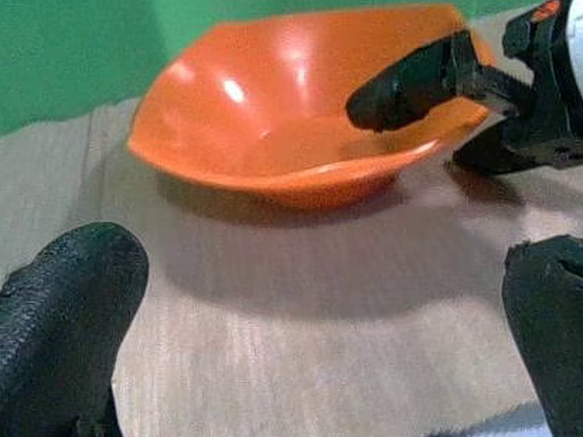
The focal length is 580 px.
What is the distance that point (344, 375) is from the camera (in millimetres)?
213

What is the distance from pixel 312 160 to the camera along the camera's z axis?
0.319 metres

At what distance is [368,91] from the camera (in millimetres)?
260

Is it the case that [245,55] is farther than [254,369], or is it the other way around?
[245,55]

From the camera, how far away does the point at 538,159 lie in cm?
21.8

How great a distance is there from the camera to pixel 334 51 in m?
0.342

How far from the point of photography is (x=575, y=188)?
27.0 cm

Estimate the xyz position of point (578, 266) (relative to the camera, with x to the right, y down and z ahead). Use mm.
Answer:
(41, 7, 83)

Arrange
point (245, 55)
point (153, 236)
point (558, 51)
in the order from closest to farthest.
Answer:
point (558, 51), point (153, 236), point (245, 55)

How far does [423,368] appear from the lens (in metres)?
0.210

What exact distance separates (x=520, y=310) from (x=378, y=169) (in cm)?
12.0

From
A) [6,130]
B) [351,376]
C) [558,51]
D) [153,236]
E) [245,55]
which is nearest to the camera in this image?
[558,51]

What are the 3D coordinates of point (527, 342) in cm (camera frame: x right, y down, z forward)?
(3.8, 2.0, 9.4)

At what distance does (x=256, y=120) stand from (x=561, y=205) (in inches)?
6.79

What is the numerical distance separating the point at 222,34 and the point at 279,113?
59mm

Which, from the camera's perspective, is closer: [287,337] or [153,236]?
[287,337]

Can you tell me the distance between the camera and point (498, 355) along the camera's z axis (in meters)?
0.210

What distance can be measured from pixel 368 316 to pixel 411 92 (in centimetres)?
9.3

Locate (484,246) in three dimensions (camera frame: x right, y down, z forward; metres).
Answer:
(0.083, 0.012, 0.252)

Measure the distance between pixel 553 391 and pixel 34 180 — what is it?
33.8 cm

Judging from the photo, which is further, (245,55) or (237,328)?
(245,55)

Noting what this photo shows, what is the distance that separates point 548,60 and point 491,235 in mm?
90

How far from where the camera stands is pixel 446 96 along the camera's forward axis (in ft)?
0.749
